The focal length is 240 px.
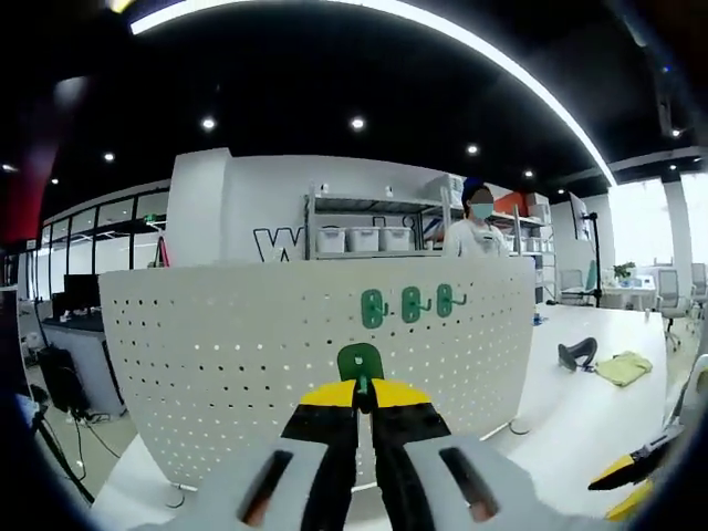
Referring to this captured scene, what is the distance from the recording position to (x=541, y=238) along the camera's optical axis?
3.237 meters

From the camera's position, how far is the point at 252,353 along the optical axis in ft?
0.739

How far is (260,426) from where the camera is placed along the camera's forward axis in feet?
0.733

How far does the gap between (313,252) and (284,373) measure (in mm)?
1871

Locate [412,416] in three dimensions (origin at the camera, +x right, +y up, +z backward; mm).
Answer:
(18, -49, -66)

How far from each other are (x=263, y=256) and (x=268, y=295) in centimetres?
245.9

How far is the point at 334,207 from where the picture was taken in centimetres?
246.1

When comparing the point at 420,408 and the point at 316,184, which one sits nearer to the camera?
the point at 420,408

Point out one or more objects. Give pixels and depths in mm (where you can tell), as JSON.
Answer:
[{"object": "white perforated mounting plate", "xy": [221, 354], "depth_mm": 215}, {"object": "person", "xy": [478, 228], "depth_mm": 1453}, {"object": "yellow-green cloth", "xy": [624, 366]}, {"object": "white table", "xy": [575, 420]}]

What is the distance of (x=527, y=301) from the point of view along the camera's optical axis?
0.357 m

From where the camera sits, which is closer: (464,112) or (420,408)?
(420,408)

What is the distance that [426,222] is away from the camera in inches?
123.14

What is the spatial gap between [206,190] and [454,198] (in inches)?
114.27

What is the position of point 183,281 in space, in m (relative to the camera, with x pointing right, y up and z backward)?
(-0.192, -0.011, -0.202)

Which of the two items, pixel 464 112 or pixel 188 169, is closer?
pixel 188 169

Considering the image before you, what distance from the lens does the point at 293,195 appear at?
101.95 inches

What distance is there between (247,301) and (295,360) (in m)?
0.083

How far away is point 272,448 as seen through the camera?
0.052 metres
